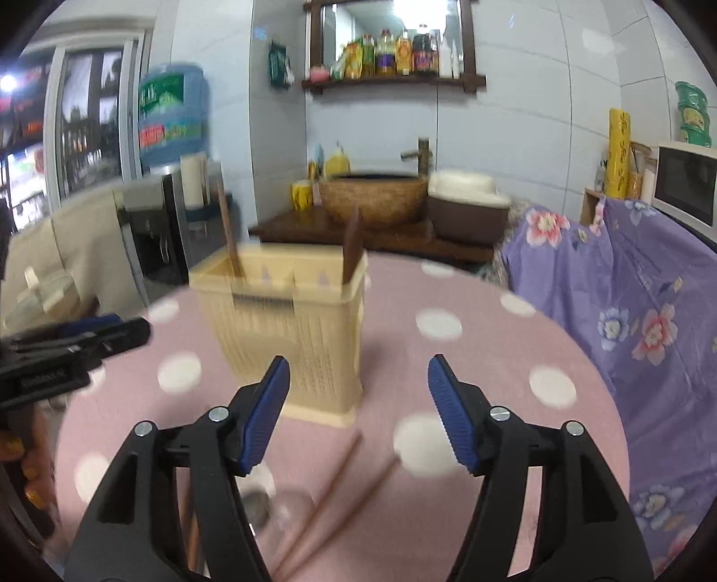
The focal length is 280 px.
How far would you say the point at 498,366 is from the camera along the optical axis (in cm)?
31.8

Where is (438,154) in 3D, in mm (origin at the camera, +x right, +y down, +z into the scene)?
(330, -563, 1019)

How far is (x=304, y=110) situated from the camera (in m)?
1.07

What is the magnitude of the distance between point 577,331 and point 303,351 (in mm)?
711

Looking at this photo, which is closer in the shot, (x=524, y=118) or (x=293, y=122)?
(x=524, y=118)

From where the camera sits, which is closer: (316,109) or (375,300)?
(375,300)

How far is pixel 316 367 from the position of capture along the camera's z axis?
0.714 ft

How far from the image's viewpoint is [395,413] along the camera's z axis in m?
0.27

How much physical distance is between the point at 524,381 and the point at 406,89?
1138 millimetres

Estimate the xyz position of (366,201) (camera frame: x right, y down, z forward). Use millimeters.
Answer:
(22, -255, 776)

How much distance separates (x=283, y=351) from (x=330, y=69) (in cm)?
127.3

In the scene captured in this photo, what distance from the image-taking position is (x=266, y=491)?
185mm

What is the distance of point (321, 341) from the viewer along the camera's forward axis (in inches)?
7.85

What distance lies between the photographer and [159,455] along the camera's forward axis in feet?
0.17

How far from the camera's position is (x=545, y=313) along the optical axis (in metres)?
0.60

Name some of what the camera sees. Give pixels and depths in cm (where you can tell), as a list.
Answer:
- pink polka-dot table [451,356]
- rice cooker [466,201]: 62.4 cm
- woven basin [372,197]: 76.6 cm
- purple floral cloth [627,304]
- brown chopstick [228,233]: 24.8 cm
- dark wooden spoon handle [352,246]: 22.1 cm

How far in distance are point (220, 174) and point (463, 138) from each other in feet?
3.22

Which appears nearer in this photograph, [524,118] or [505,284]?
[505,284]
